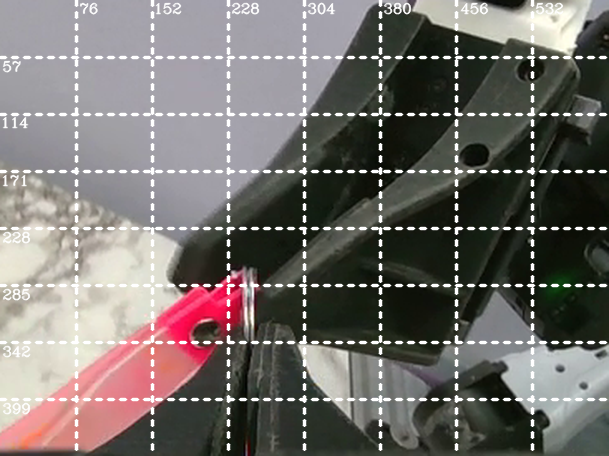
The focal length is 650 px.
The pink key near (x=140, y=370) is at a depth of 147 mm.
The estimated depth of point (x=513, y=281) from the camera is 321 mm.
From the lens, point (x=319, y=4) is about 627 mm away.
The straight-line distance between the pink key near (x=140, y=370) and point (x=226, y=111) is 552 mm.
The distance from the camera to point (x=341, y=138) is 198 mm.
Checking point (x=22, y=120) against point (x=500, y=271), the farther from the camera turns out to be point (x=22, y=120).
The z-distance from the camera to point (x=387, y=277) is 183 mm.
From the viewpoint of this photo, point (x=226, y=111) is 676 mm away.
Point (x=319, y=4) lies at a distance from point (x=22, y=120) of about 333 mm.
